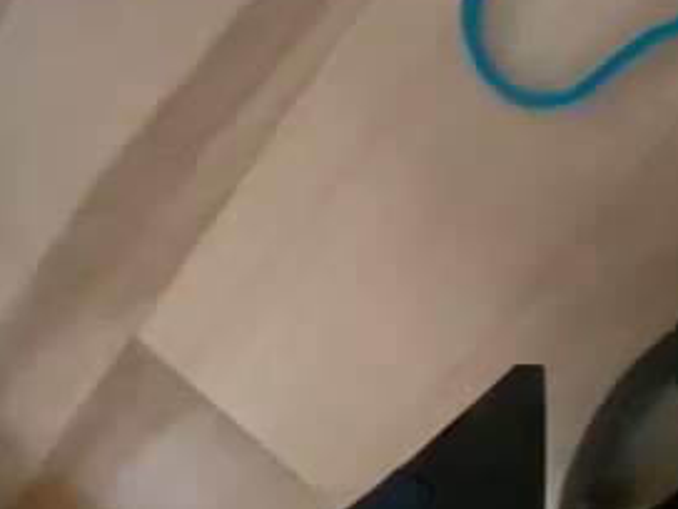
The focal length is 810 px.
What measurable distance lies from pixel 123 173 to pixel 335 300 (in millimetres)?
42

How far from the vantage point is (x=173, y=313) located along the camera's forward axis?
0.495 feet

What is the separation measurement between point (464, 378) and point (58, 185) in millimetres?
77

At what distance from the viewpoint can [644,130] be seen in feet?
0.364

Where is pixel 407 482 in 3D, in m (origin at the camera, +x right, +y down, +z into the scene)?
(0.006, 0.020, 0.072)

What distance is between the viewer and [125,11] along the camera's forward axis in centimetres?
13.9

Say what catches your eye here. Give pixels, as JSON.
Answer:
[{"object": "black band", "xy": [656, 375]}]

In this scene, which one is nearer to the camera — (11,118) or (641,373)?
(641,373)

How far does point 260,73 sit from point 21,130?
46 mm

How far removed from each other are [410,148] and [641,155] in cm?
3.5

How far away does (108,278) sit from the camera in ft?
0.505

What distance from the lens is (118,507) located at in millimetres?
169

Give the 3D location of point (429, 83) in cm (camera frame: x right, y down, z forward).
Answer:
(1.4, -2.6, 12.2)

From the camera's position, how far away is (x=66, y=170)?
0.496ft

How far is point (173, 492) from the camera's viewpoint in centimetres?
16.3

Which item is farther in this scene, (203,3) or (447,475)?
(203,3)

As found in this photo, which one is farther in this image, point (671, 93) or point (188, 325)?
point (188, 325)

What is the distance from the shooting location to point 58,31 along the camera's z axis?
0.144m
